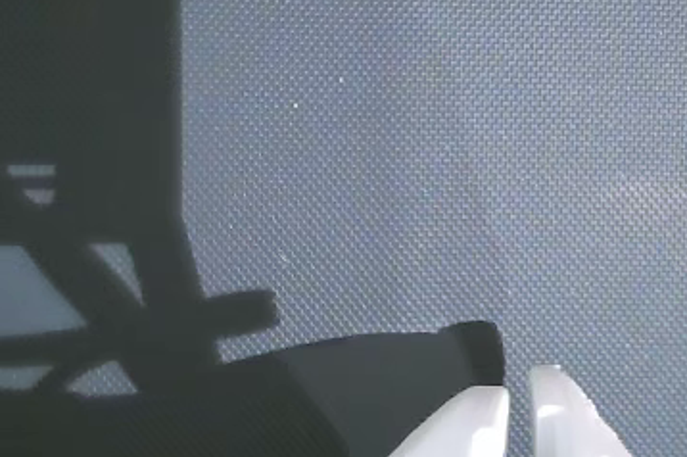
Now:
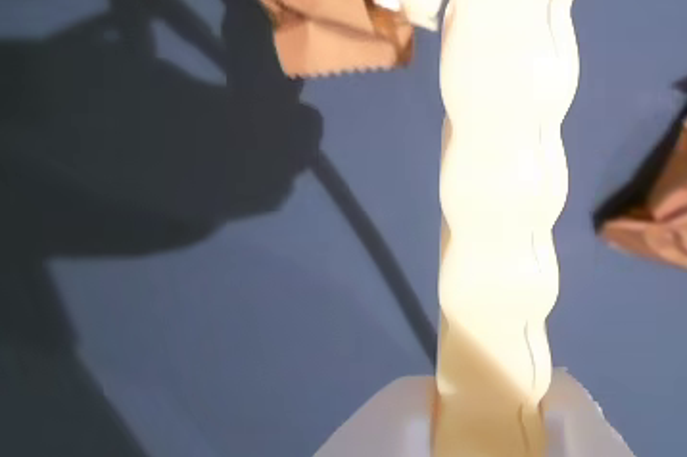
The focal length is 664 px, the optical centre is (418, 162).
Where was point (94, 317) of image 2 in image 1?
out of view
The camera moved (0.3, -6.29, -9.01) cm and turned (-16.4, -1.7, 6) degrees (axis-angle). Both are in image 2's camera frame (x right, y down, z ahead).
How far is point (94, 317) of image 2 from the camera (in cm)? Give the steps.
Same point in image 1: out of view, so can't triangulate
Depth ≈ 20.9 cm
